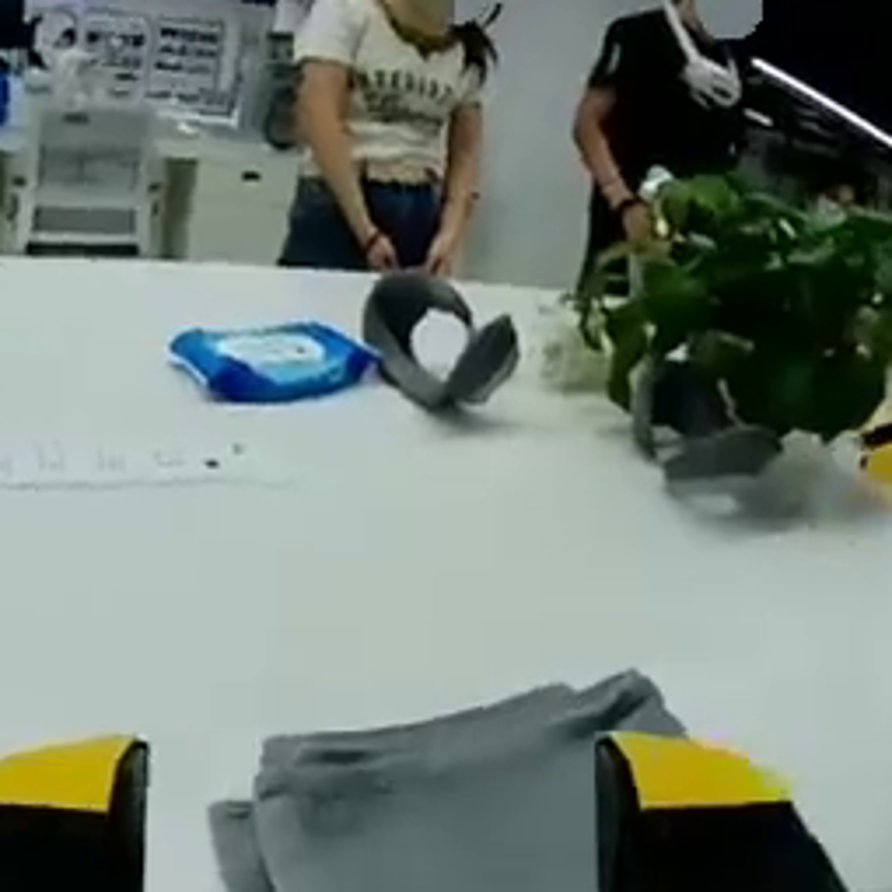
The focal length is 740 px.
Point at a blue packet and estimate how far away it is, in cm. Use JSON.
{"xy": [274, 362], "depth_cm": 67.5}
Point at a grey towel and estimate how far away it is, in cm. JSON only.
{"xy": [407, 865], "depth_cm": 24.5}
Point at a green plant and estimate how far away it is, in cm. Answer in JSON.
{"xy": [788, 299], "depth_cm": 61.4}
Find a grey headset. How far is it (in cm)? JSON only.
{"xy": [400, 299], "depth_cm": 76.9}
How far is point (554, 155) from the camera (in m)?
3.11
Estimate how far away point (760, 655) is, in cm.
42.4
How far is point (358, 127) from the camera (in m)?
1.32
